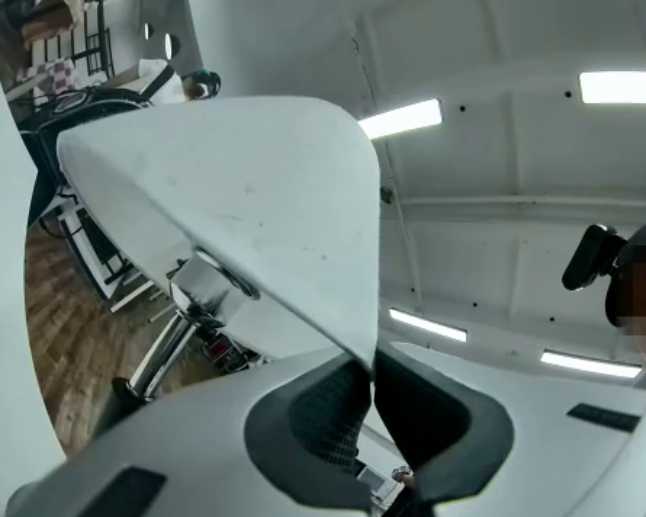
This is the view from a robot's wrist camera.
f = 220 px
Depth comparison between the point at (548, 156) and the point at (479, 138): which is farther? The point at (479, 138)
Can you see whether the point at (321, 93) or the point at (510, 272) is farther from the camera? The point at (321, 93)
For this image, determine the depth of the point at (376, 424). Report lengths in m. 3.06 m
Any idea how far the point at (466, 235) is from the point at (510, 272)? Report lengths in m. 0.71 m
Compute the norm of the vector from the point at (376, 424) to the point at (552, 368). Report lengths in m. 2.84 m
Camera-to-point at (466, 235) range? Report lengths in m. 2.28 m
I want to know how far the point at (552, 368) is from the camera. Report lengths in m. 2.01 m
